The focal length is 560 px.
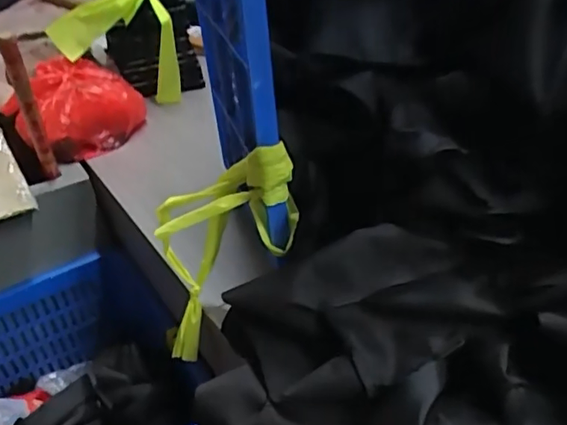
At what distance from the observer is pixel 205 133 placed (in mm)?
960

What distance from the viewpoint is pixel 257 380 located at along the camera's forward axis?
462 mm

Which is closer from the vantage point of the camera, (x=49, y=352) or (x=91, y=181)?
(x=91, y=181)

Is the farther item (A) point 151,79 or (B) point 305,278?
(A) point 151,79

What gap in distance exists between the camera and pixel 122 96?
90.2cm

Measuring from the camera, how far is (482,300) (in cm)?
42.1

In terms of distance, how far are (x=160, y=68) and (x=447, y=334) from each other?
2.554 ft

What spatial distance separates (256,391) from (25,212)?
0.489 meters

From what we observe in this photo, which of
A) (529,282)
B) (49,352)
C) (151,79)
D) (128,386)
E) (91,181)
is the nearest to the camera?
(529,282)

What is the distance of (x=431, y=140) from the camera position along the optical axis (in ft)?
1.347

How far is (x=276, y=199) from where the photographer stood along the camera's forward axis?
1.587ft

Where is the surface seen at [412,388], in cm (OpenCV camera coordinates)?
(9.4, 12.8, 40.0)

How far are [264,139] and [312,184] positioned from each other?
7.9 centimetres

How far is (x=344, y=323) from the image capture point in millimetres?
447

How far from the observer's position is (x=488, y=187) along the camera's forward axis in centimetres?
45.2

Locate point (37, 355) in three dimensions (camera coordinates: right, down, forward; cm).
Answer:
(-41.1, 24.0, 93.7)

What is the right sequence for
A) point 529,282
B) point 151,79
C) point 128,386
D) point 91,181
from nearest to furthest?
point 529,282 → point 128,386 → point 91,181 → point 151,79

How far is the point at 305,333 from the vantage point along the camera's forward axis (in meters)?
0.461

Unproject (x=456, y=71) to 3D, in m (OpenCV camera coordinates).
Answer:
(0.145, -0.117, 0.460)

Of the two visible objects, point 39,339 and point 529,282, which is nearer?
point 529,282

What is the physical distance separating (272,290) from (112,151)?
54.8cm

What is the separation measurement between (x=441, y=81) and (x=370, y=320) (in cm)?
20.8

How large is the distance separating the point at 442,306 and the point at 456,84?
0.602 feet
